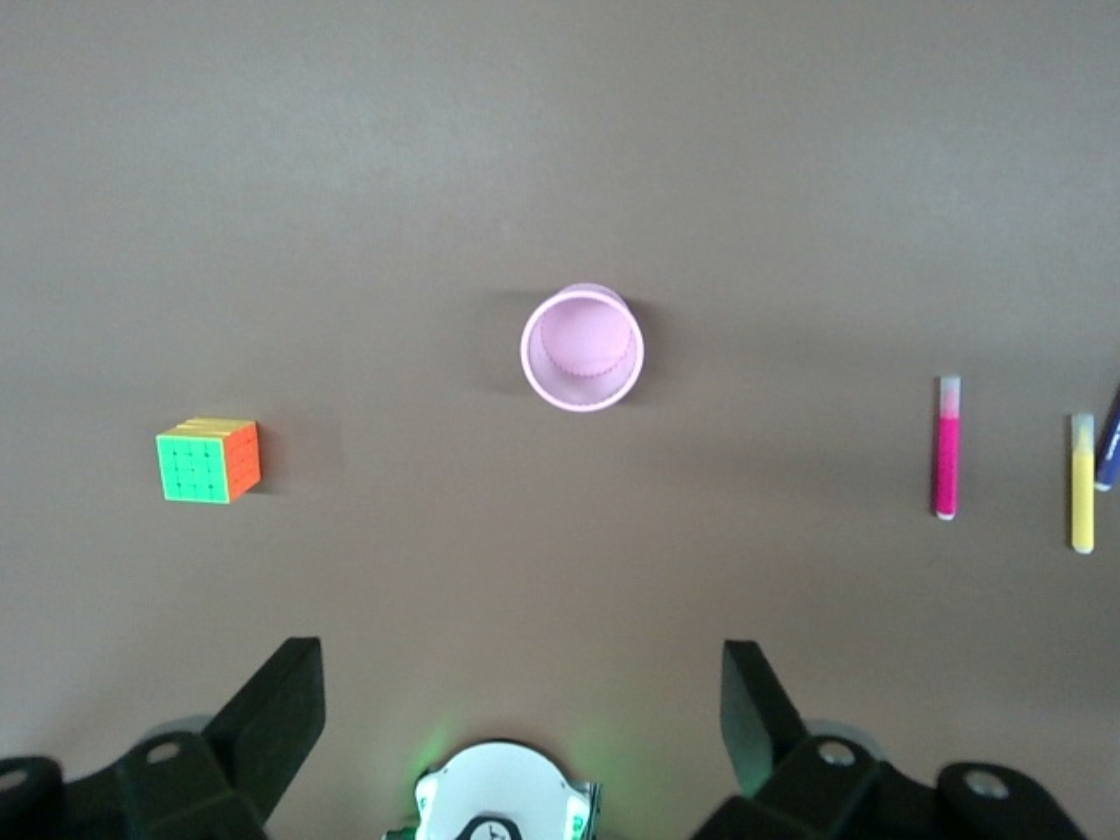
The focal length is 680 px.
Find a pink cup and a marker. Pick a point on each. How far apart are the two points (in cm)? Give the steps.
Pink cup: pixel (581, 340), depth ≈ 58.2 cm
Marker: pixel (951, 384), depth ≈ 58.0 cm
Gap in the image plane ≈ 32.0 cm
Depth gap = 58.2 - 58.0 = 0.2 cm
Straight-line distance = √(gap in the image plane² + depth gap²) = √(32.0² + 0.2²) = 32.0 cm
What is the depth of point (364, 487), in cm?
64.1
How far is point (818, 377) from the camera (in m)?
0.588
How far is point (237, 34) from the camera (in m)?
0.537
